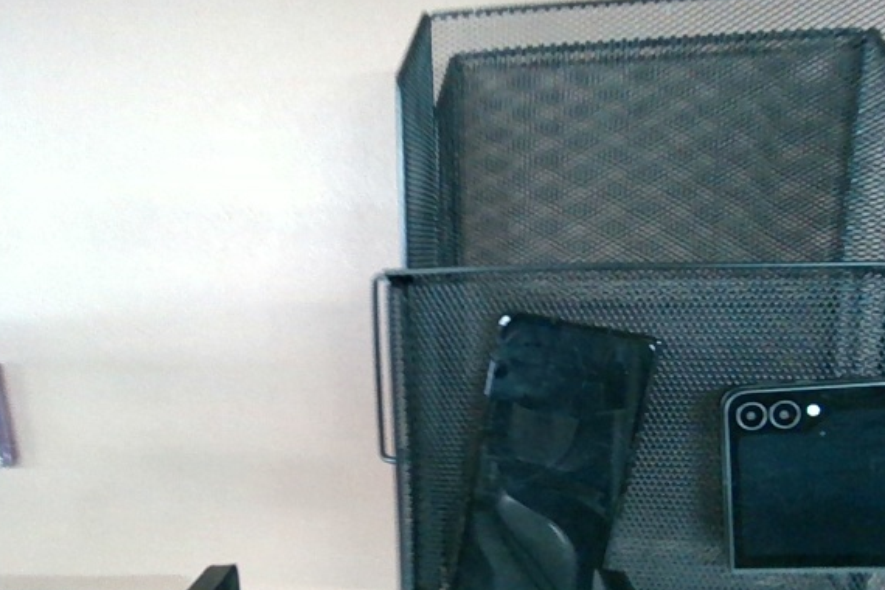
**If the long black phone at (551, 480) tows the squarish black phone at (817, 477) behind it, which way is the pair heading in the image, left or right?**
left

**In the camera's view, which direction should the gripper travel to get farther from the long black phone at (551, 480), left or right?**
left

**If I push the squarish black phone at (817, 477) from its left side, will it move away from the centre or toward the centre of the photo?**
away from the centre

